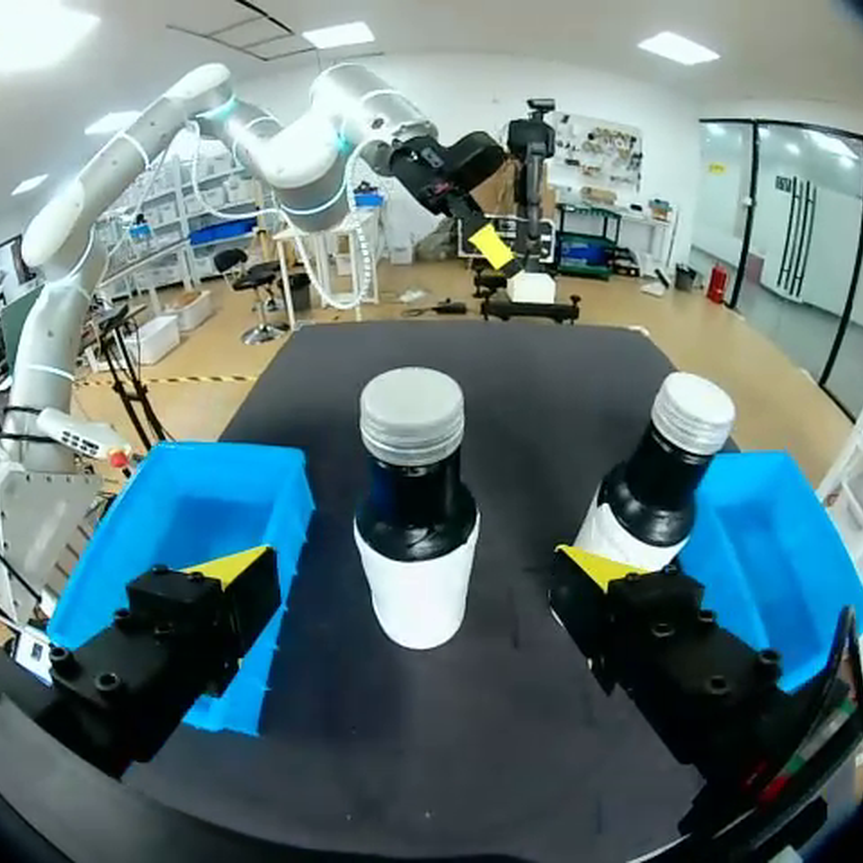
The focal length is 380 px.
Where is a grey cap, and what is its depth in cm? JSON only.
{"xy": [410, 405], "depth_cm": 13.8}
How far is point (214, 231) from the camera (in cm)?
330.8
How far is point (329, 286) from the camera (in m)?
2.760
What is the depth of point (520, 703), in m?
0.199
